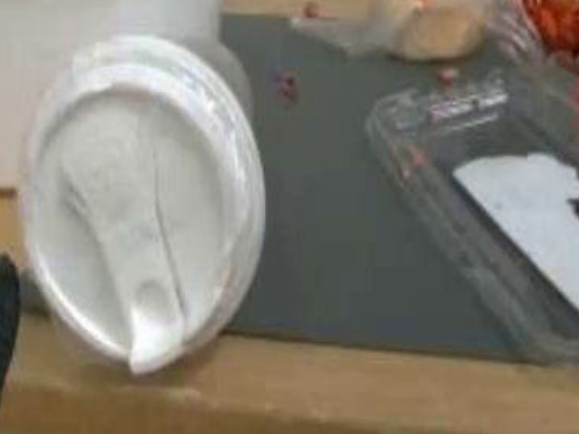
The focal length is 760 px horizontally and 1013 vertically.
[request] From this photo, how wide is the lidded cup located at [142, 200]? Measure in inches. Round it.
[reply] 3in or so.
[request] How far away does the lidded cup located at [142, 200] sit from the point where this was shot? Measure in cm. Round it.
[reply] Its depth is about 26cm.
